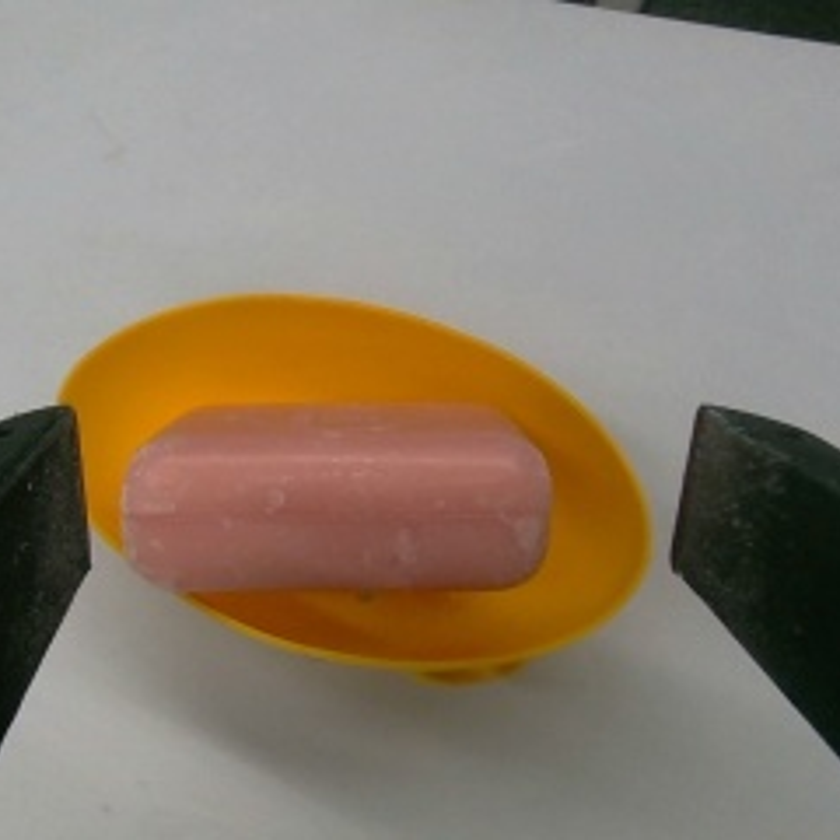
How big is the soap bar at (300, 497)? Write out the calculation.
Physical size ≈ 7.5 cm
Endpoints: (124, 497), (551, 497)
Size in pixels = 551 - 124 = 427 px
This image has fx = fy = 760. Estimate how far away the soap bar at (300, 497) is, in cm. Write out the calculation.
Distance = focal length * physical size / size in pixels = 760 * 7.5 / 427 = 13.3 cm
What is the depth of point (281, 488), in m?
0.133
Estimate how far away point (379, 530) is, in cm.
13.2
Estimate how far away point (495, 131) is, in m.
0.267
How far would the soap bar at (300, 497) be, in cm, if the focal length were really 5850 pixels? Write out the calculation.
Distance = focal length * physical size / size in pixels = 5850 * 7.5 / 427 = 102.8 cm
